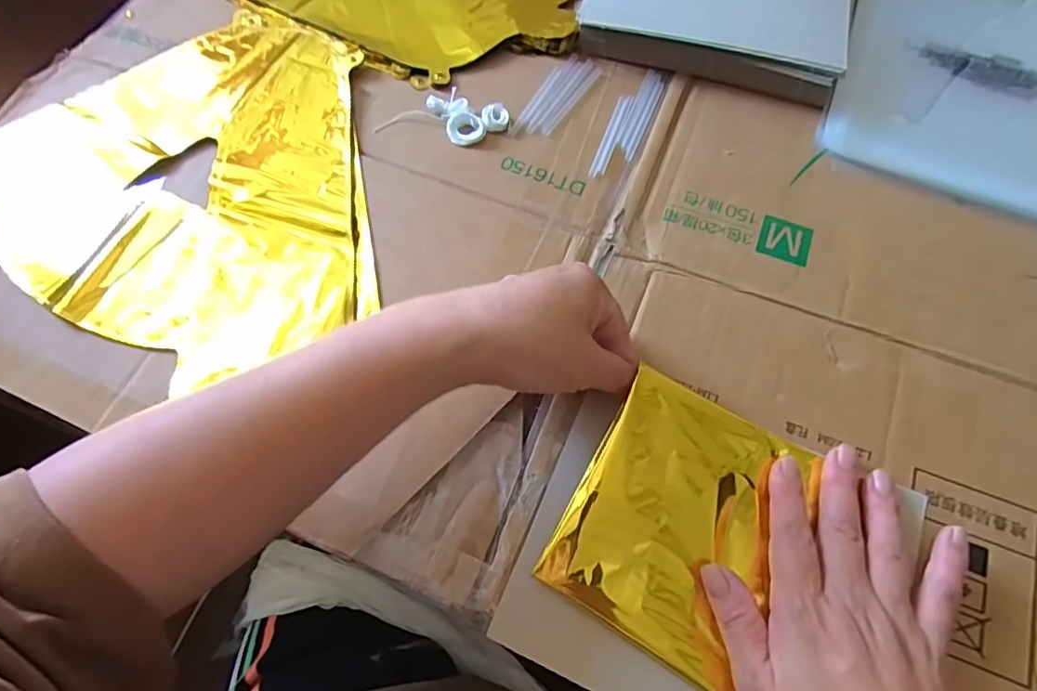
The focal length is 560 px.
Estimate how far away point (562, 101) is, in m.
0.429
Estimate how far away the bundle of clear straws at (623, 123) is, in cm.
41.9
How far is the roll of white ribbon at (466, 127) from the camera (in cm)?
41.3
